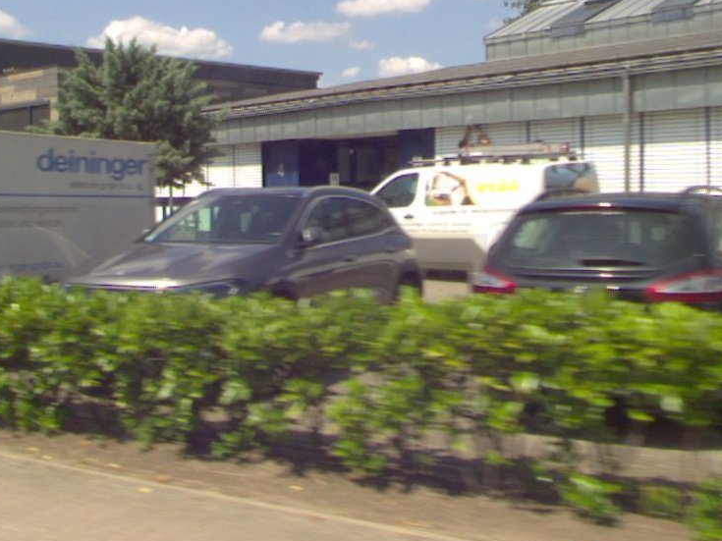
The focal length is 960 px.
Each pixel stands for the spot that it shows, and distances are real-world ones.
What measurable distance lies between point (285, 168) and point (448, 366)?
1867cm

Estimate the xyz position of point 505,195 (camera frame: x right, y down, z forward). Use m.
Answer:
(2.19, -1.11, 14.89)

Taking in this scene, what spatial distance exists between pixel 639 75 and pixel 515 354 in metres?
12.4

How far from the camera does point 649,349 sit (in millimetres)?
4356

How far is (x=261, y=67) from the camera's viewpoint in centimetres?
5765

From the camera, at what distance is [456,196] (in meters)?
15.5

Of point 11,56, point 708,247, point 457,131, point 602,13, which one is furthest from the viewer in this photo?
point 11,56

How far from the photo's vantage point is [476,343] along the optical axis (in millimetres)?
4556

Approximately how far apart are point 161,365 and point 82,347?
52 centimetres

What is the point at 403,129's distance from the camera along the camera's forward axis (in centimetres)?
1963

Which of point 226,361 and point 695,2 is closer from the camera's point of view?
point 226,361

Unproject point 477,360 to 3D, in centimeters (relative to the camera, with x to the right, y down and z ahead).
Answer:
(55, 41, 471)

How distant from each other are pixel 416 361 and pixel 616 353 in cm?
93

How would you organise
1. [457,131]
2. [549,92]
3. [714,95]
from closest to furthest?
[714,95] → [549,92] → [457,131]

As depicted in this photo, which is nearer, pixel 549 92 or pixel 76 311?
pixel 76 311

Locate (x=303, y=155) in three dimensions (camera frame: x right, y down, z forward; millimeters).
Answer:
(-1409, -2633, 22739)

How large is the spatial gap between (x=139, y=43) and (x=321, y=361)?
52.2 ft

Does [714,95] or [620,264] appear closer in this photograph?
[620,264]

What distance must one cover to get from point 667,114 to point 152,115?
977 centimetres

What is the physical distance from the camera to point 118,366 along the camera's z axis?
580 cm

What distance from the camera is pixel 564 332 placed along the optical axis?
14.8ft

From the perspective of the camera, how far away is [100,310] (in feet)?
19.3

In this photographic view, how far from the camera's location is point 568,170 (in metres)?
14.9
